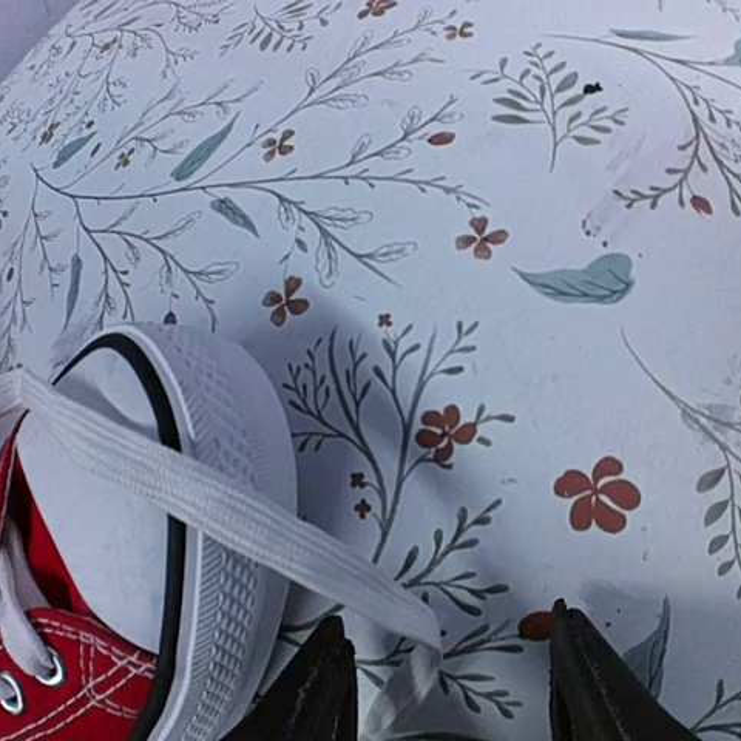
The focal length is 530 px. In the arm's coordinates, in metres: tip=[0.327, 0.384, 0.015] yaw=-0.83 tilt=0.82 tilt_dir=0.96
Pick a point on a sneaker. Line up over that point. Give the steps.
Sneaker: pixel (131, 541)
Spot straight below the gripper: (460, 631)
Error right in the image ≈ -0.049 m
Error up in the image ≈ 0.016 m
Image right, in the arm's axes = (cos(yaw), sin(yaw)) = (cos(-0.83), sin(-0.83)) = (0.675, -0.738)
Image up, in the arm's axes = (-sin(yaw), cos(yaw)) = (0.738, 0.675)
Move = error right × image right + error up × image up = -0.049 × (0.675, -0.738) + 0.016 × (0.738, 0.675) = (-0.021, 0.047) m
Goal = tip + move = (0.327, 0.384) + (-0.021, 0.047) = (0.306, 0.431) m
Distance to move = √((-0.021)² + 0.047²) = 0.051 m
Already lined up (within 0.02 m)? 0.051 ≥ 0.02, so no
